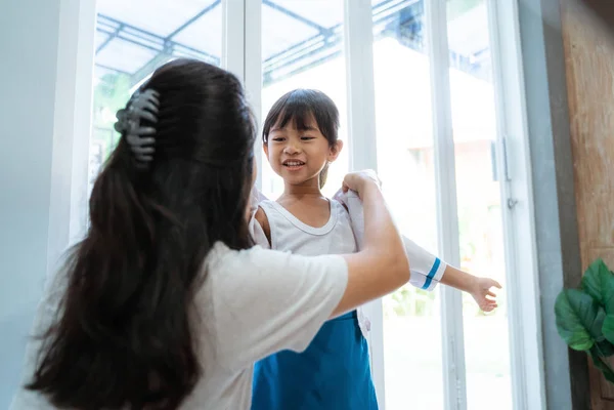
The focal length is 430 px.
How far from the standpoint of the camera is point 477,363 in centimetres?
193

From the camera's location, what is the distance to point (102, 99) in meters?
1.02

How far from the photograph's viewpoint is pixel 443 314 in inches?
69.6

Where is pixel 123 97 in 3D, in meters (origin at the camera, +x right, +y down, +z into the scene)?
(-0.45, -0.26, 1.06)

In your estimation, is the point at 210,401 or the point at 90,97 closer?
the point at 210,401

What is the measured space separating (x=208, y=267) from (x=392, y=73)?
1383 mm

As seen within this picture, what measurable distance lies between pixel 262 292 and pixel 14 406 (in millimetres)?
393

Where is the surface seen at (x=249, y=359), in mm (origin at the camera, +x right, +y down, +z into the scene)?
(-81, 215, 601)

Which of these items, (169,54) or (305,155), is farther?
(169,54)

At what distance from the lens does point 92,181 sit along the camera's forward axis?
645 millimetres

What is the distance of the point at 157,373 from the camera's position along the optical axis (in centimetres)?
55

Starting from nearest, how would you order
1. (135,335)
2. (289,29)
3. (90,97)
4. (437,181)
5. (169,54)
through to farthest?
(135,335) → (90,97) → (169,54) → (289,29) → (437,181)

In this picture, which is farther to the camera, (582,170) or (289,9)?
(582,170)

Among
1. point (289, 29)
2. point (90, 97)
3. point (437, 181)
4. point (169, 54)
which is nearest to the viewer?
point (90, 97)

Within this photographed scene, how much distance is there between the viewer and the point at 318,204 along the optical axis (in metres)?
1.06

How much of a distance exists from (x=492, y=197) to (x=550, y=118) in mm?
427

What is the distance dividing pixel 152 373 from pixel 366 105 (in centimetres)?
120

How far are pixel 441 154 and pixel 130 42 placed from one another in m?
1.27

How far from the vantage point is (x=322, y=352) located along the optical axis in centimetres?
90

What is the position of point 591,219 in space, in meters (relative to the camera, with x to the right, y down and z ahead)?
(1.31, 0.07, 1.98)

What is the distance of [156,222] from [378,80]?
4.18 feet

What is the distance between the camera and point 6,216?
0.79 meters

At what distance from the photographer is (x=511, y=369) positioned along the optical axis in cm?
198
